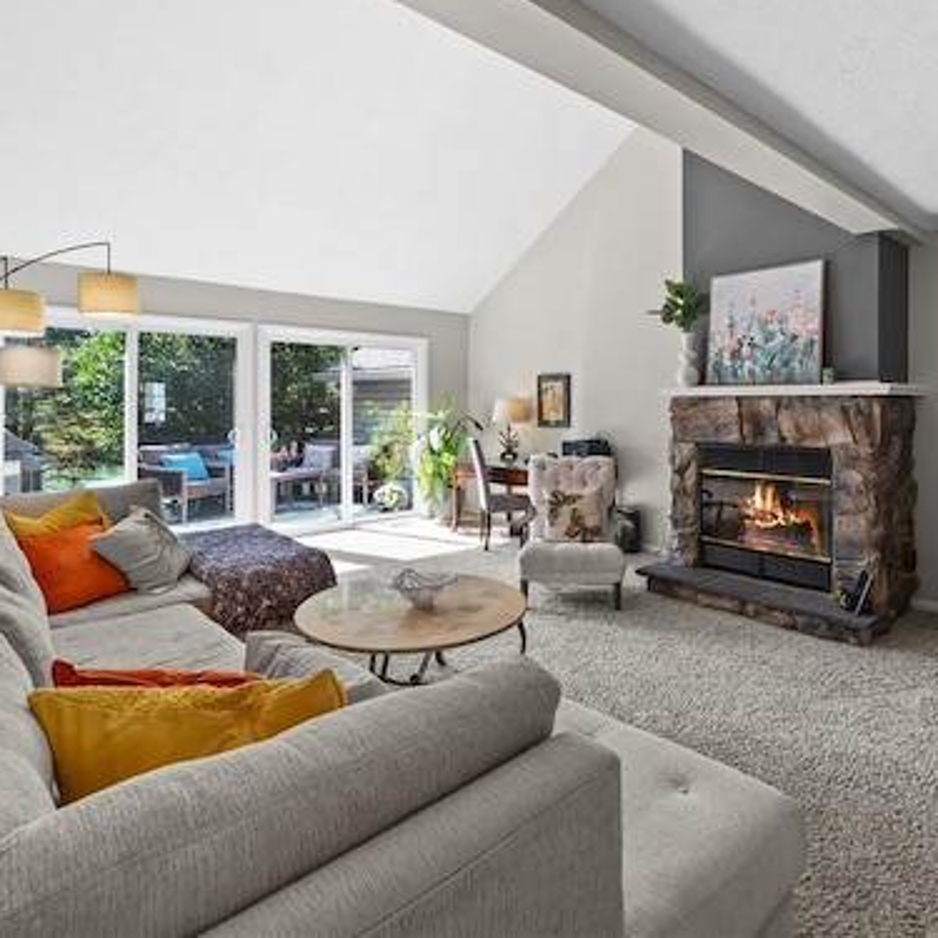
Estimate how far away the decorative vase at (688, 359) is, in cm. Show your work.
Opposite edges: (688, 331), (688, 387)
Actual span ≈ 38.6 cm
Span in pixels = 387 - 331 = 56 px
Focal length ≈ 680 px
Depth = focal length × actual span / span in pixels = 680 × 38.6 / 56 = 468.7 cm
